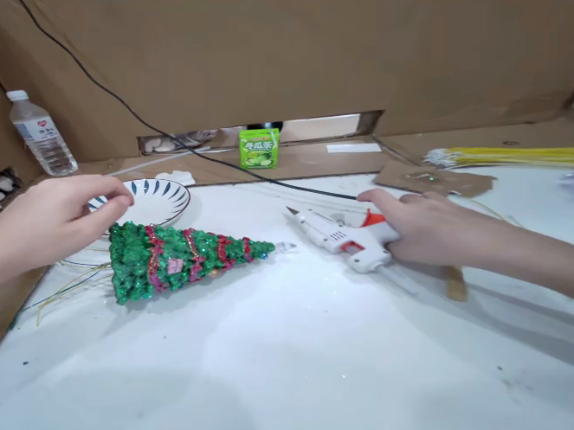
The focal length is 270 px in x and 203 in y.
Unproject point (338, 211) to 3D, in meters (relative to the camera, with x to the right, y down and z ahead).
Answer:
(0.062, -0.006, 0.406)

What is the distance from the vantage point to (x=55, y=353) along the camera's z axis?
0.186 meters

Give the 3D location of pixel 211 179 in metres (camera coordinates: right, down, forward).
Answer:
(-0.128, -0.084, 0.471)

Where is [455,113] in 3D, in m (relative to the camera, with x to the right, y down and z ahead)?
(0.289, -0.248, 0.636)

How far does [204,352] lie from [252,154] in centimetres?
39.9

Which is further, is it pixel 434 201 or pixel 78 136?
pixel 78 136

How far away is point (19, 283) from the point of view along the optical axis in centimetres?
23.0

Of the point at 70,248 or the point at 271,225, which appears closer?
the point at 70,248

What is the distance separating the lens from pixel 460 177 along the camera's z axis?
49.1 cm

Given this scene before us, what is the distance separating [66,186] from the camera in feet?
0.501

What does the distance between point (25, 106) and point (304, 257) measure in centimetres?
57.3

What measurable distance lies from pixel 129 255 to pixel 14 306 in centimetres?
17.7

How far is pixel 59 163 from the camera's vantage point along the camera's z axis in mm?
457

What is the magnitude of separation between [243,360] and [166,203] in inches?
11.34

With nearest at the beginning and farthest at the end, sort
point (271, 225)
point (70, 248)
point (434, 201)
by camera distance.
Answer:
point (70, 248), point (434, 201), point (271, 225)

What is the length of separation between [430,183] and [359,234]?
0.204 m

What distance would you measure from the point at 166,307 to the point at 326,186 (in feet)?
1.090

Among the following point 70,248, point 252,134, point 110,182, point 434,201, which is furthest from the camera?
point 252,134

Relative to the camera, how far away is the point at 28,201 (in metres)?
0.141

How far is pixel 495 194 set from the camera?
46.0 centimetres

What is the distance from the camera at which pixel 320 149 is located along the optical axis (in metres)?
0.591

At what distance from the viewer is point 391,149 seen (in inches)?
23.35

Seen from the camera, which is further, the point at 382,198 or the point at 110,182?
the point at 382,198
